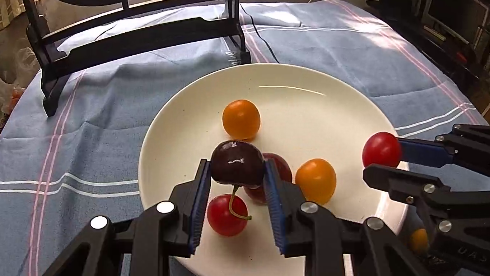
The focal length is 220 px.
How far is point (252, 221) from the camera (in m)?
0.165
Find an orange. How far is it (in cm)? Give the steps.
Position in the image: (240, 117)
Edges: (222, 119), (260, 119)
Apparent size = 260 - 222 = 38 px
Actual size ≈ 3.8 cm
Depth = focal length × actual size / apparent size = 220 × 3.8 / 38 = 22.0 cm
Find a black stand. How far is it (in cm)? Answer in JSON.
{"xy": [56, 65], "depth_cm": 29.2}
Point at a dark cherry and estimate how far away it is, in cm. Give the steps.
Position in the image: (236, 163)
Edges: (210, 159), (263, 166)
Apparent size = √((263 - 210)² + (166 - 159)²) = 53 px
Actual size ≈ 2.9 cm
Depth = focal length × actual size / apparent size = 220 × 2.9 / 53 = 12.0 cm
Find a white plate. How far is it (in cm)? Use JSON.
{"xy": [312, 114], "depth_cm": 25.2}
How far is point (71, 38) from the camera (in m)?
0.450
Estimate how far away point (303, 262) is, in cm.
13.5
